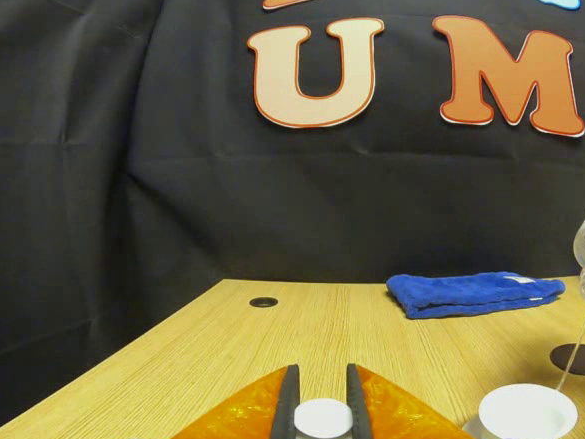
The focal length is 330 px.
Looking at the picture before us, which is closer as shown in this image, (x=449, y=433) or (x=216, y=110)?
(x=449, y=433)

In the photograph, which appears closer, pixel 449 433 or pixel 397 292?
pixel 449 433

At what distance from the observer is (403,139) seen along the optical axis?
58.3 centimetres

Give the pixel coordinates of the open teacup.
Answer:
[527, 415]

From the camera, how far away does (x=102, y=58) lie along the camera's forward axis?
21.06 inches

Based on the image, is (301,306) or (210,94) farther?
(210,94)

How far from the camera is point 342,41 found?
600 mm

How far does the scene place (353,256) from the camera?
0.63m

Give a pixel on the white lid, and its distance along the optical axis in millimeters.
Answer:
[323,417], 95 millimeters

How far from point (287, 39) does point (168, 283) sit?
707 millimetres

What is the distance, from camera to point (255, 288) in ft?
2.10

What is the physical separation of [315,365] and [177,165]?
22.14 inches

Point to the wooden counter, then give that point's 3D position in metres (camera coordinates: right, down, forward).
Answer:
(199, 360), at (-0.114, 0.187, 0.335)

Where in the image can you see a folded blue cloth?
(474, 292)

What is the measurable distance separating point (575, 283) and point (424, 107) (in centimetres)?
54.1

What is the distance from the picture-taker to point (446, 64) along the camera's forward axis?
53.9 centimetres

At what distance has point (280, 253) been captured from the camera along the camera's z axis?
673 mm

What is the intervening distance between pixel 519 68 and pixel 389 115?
330 millimetres

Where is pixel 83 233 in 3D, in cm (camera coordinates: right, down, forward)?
(-41.4, 2.4, 53.6)

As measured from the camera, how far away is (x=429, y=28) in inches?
21.29

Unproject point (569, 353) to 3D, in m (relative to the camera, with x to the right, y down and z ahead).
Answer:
(0.351, 0.190, 0.257)

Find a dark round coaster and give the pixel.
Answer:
(581, 359)
